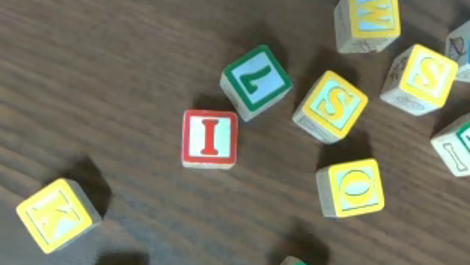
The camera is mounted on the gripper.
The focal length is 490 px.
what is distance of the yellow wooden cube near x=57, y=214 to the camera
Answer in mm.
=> 260 millimeters
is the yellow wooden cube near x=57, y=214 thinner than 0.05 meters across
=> Yes
